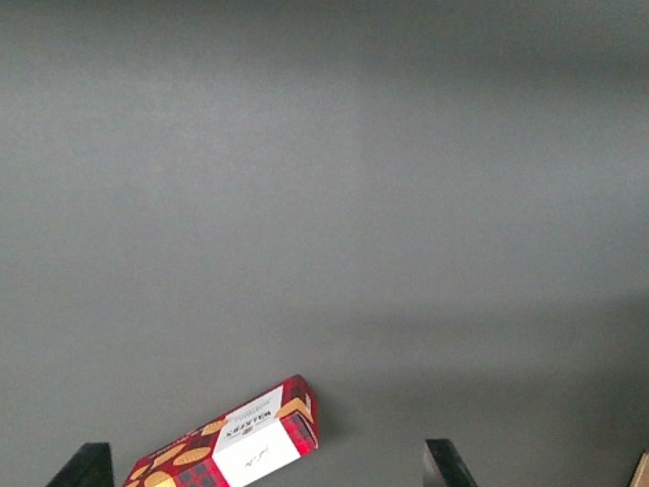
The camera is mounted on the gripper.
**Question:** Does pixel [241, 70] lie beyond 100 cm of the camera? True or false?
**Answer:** False

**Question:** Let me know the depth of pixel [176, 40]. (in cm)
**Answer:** About 52.7 cm

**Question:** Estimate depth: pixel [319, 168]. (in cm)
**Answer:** About 54.4 cm

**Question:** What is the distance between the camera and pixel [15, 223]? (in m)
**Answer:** About 0.540 m

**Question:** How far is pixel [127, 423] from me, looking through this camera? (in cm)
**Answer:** About 56.7 cm

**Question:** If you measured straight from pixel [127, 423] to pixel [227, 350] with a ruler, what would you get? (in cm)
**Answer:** About 14.1 cm

